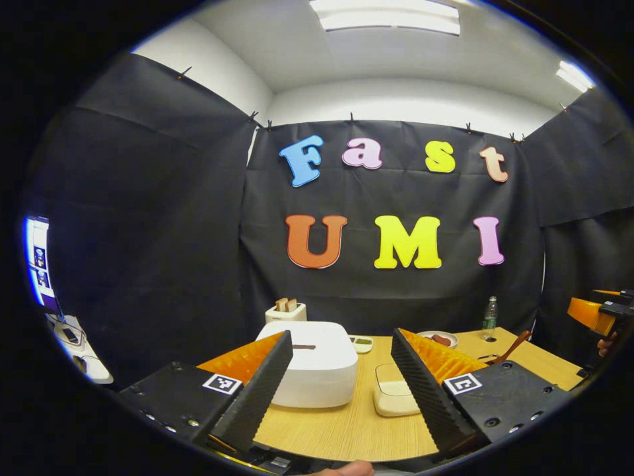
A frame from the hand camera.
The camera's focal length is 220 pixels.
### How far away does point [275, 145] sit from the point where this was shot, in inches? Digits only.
47.4

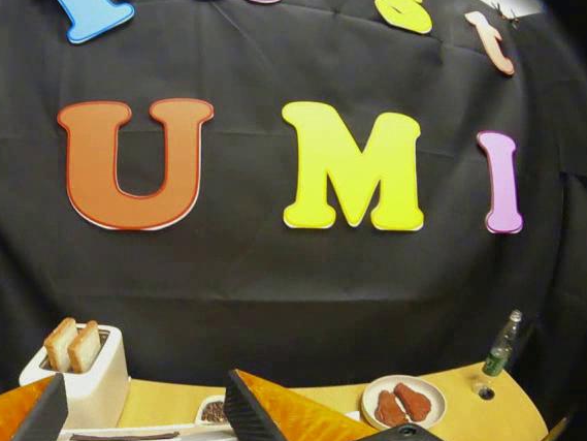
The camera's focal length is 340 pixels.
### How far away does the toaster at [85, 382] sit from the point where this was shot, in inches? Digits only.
12.4

